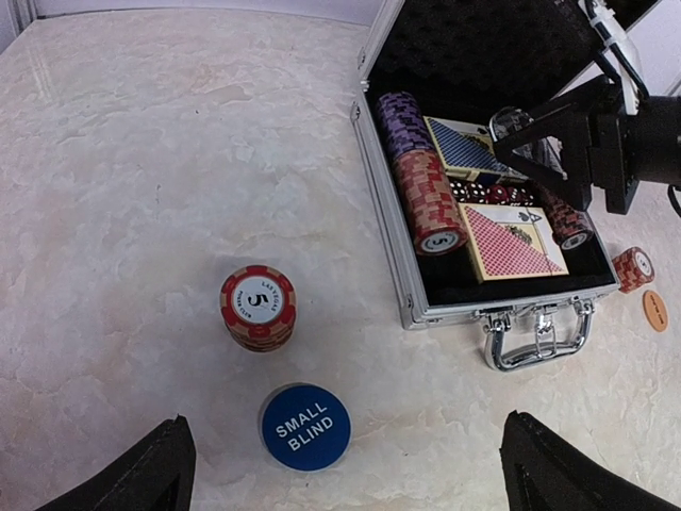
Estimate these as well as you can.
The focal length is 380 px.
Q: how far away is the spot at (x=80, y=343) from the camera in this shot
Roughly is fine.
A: 18 centimetres.
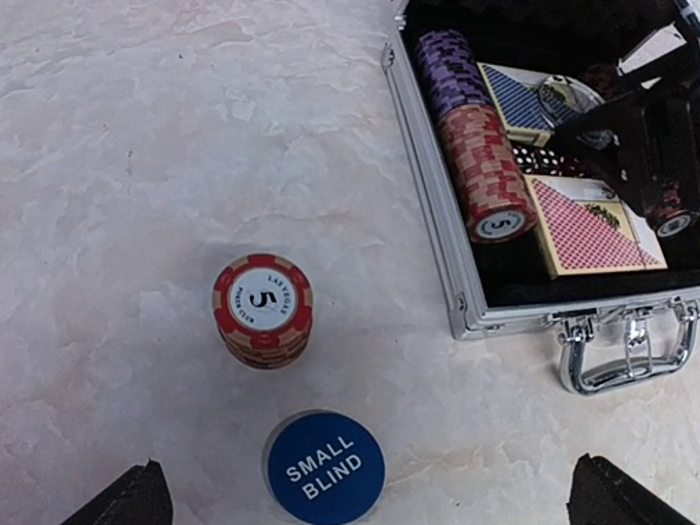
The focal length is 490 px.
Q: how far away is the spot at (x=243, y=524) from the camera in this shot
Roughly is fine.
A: 18 centimetres.
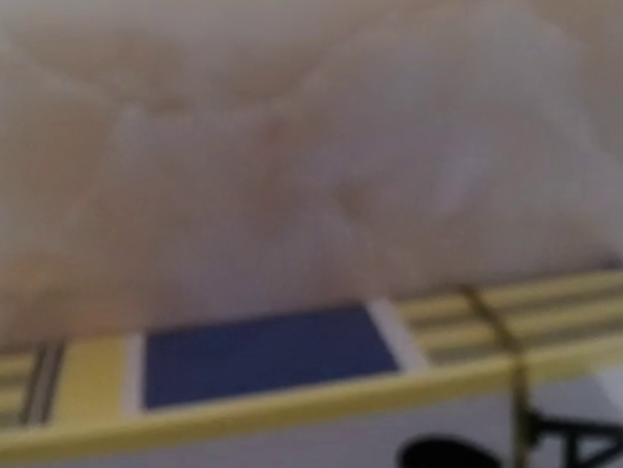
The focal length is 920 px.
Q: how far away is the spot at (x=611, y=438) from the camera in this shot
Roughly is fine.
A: 9 centimetres.
